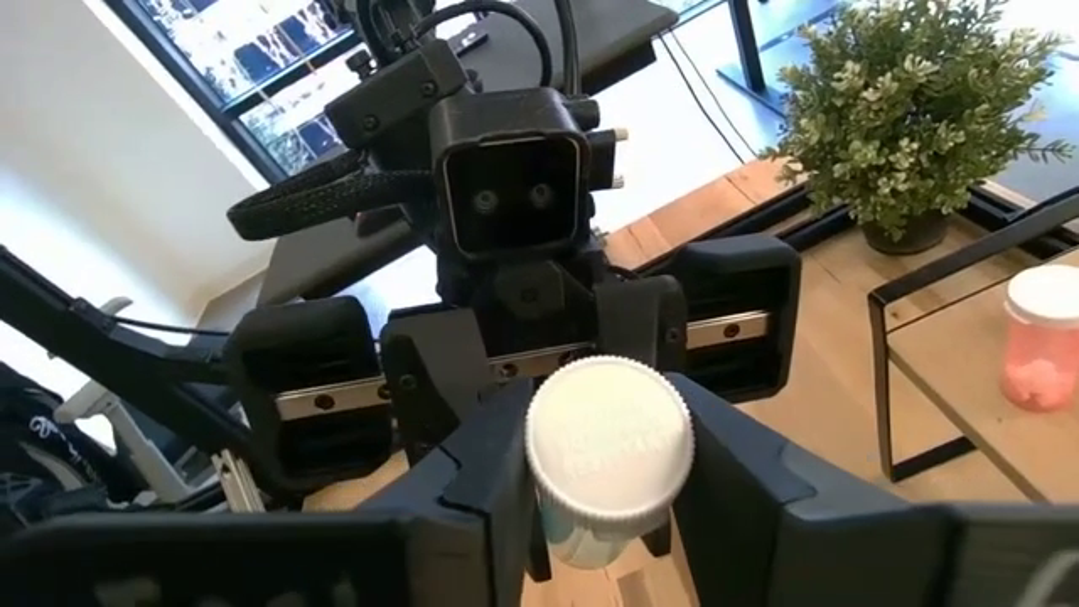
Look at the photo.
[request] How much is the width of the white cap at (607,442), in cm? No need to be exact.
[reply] Around 3 centimeters, I'd say.
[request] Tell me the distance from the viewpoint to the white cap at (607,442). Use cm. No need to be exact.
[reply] I'd estimate 8 centimeters.
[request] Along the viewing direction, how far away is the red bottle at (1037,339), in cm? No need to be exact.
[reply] Roughly 20 centimeters.
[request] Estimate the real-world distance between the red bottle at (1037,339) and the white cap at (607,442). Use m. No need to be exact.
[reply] 0.21 meters
